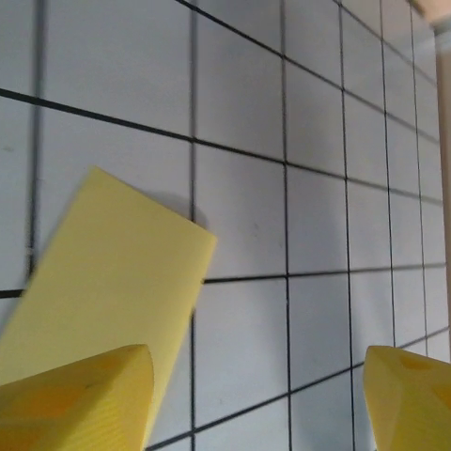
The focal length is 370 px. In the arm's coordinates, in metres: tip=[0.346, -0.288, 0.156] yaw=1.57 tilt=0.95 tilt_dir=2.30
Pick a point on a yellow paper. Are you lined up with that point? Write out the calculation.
Yellow paper: pixel (116, 282)
Going straight down, the gripper lands at: (56, 314)
Gap right in the image ~ 0.031 m
Gap up in the image ~ 0.016 m
Image right, in the arm's axes = (cos(yaw), sin(yaw)) = (cos(1.57), sin(1.57)) = (0.001, 1.000)
Image up, in the arm's axes = (-sin(yaw), cos(yaw)) = (-1.000, 0.001)
Move = gap right * image right + gap up * image up = 0.031 * (0.001, 1.000) + 0.016 * (-1.000, 0.001) = (-0.016, 0.031) m
Target = tip + move = (0.346, -0.288) + (-0.016, 0.031) = (0.330, -0.257) m
Length of the move = sqrt((-0.016)**2 + 0.031**2) = 0.035 m
Lined up (within 0.02 m)? 0.035 >= 0.02, so no
